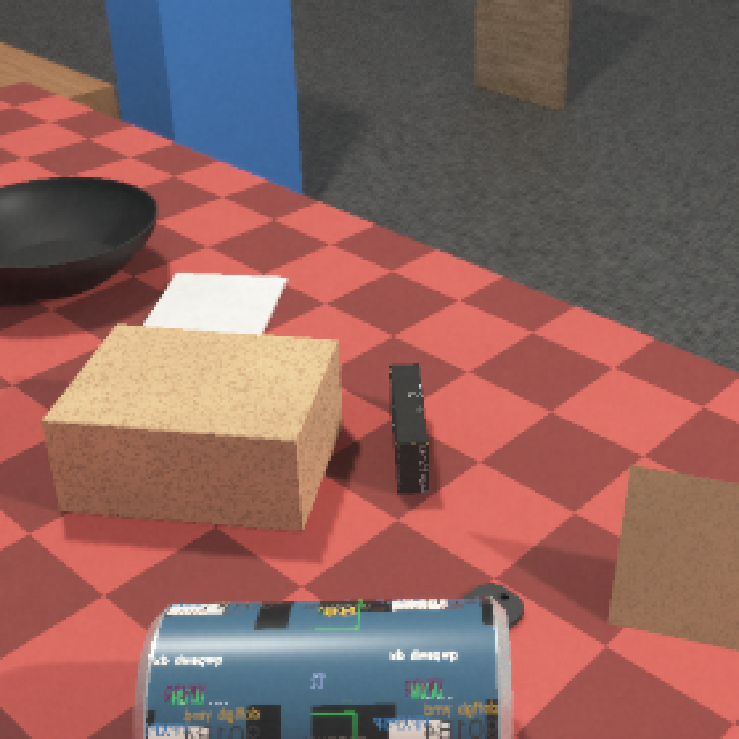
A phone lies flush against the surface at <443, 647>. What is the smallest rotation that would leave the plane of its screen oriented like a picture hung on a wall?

~76°

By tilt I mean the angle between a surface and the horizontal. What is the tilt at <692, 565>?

~63°

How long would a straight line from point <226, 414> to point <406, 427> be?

~3 in

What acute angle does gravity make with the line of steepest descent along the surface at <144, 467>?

~0°

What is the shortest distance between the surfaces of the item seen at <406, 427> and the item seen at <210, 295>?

~4 in

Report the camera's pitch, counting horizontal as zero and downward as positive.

~33°

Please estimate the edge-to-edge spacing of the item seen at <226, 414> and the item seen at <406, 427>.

~1 in

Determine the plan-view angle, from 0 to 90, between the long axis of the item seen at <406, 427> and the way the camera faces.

~1°

